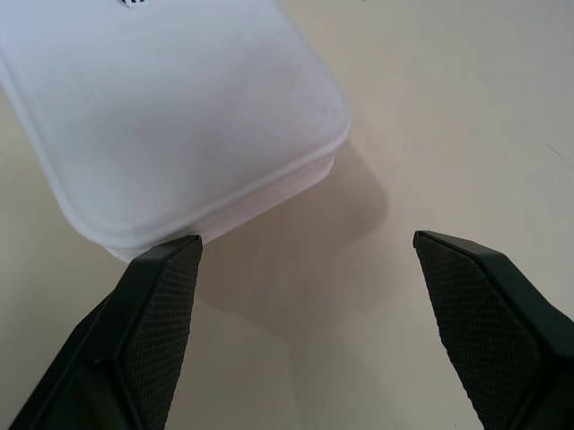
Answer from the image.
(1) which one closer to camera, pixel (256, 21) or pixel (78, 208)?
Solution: pixel (78, 208)
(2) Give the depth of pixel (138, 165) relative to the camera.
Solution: about 90 mm
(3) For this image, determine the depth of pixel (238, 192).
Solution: about 92 mm
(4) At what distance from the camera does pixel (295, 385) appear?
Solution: about 100 mm
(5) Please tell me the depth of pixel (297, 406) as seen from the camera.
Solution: about 98 mm
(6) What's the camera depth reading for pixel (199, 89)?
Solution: about 101 mm
